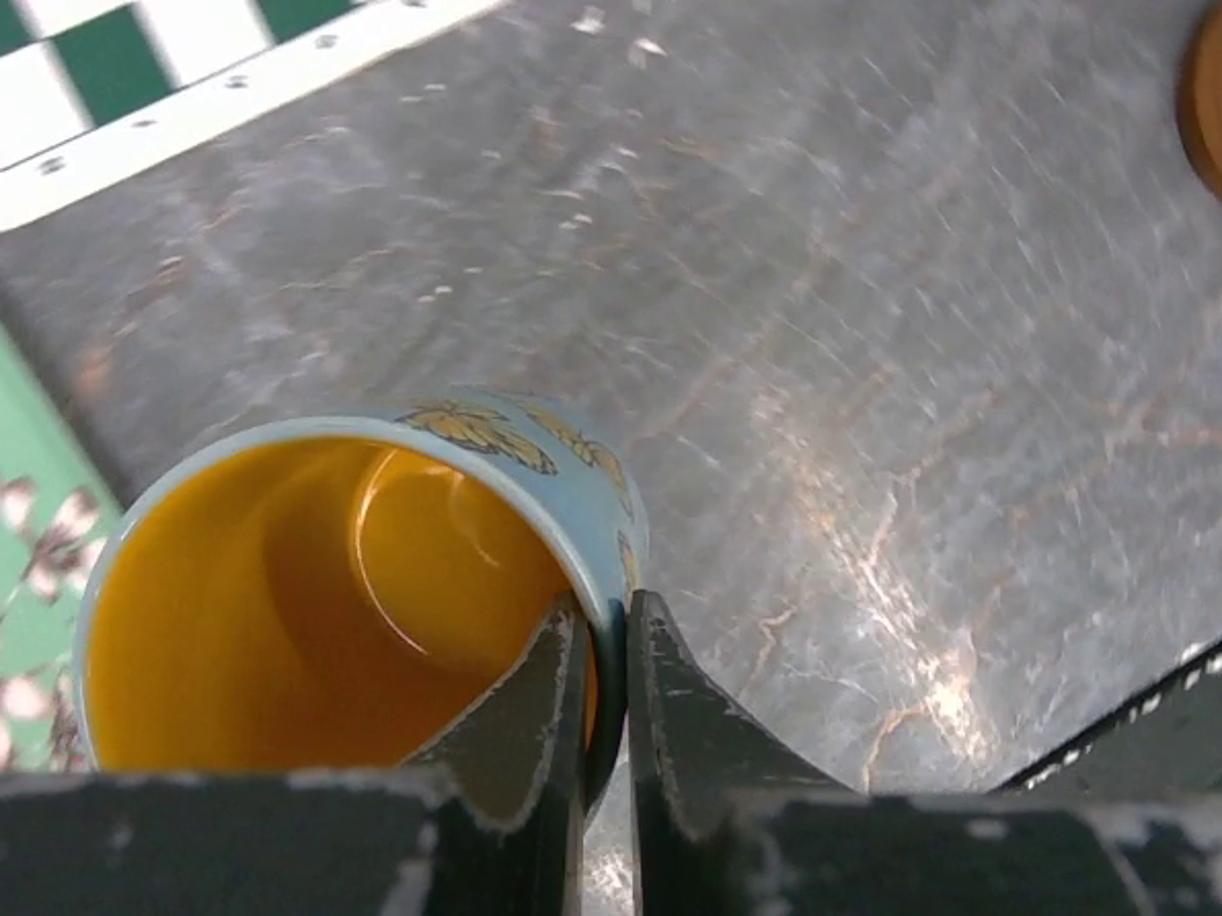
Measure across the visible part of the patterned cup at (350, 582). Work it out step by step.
True span ≈ 7.7 cm
Edges: (97, 564), (628, 603)
Span in the image = √((628 − 97)² + (603 − 564)²) = 532 px
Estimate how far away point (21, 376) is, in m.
0.32
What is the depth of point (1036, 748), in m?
0.37
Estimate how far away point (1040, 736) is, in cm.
37.0
